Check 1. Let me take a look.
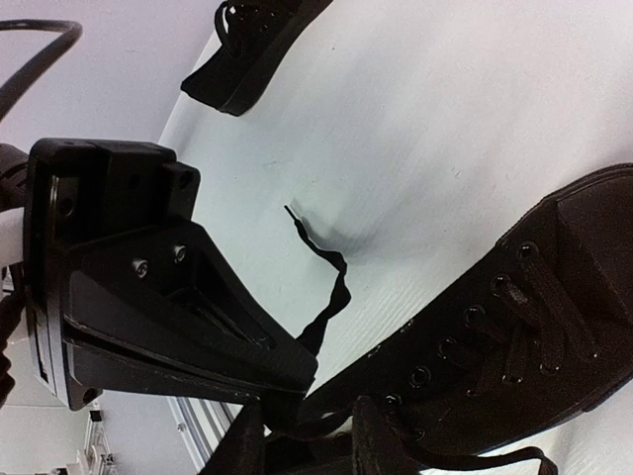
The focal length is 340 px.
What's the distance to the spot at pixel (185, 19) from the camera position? roughly 46.7 cm
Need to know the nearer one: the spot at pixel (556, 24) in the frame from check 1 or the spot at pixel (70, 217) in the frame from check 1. the spot at pixel (70, 217) in the frame from check 1
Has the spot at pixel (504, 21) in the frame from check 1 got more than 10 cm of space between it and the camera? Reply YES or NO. YES
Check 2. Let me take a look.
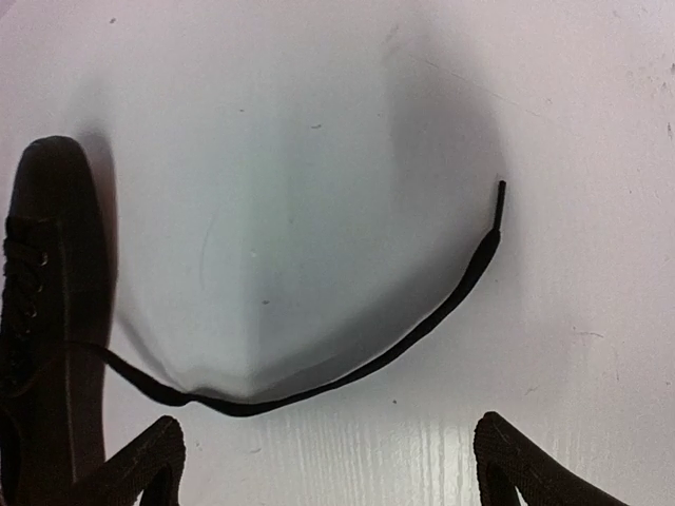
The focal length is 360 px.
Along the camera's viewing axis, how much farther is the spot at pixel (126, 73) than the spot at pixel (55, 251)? roughly 3.8 cm
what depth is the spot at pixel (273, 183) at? roughly 15.5 cm
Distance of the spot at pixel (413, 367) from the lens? roughly 13.3 cm
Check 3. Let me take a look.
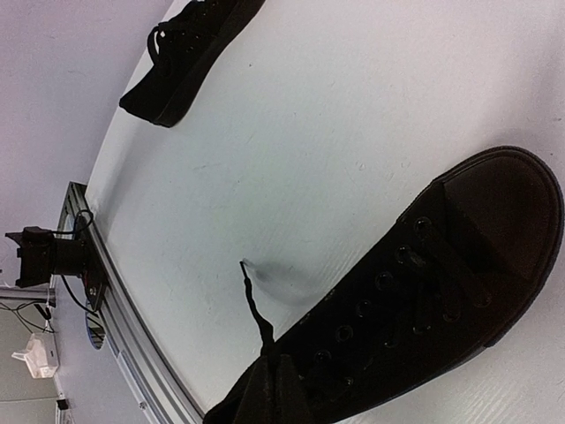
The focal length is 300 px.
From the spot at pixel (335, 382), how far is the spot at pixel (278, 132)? roughly 19.9 cm
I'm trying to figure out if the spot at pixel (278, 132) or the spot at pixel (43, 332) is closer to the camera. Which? the spot at pixel (278, 132)
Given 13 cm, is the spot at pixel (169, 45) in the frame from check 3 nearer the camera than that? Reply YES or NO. NO
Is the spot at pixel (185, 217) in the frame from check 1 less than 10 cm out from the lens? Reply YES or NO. NO
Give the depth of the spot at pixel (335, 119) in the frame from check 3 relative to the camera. roughly 22.4 cm
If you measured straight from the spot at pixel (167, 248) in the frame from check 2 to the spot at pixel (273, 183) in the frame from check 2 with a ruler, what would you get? roughly 6.7 cm
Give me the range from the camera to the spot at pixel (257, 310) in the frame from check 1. roughly 11.7 cm
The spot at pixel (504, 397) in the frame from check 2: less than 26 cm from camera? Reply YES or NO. YES
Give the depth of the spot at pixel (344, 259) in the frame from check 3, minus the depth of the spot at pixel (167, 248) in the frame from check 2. 3.1 cm
